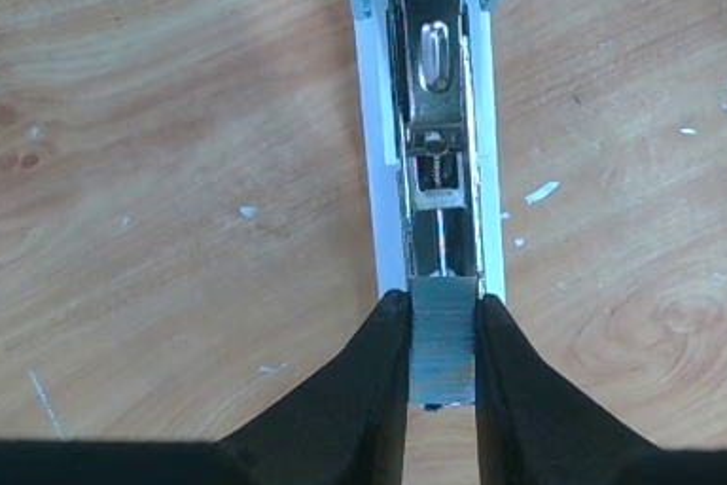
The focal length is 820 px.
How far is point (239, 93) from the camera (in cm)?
18.8
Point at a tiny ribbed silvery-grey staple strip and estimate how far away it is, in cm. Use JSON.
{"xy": [443, 296], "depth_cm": 15.2}
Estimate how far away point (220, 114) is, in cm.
18.8
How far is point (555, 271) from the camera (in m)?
0.203
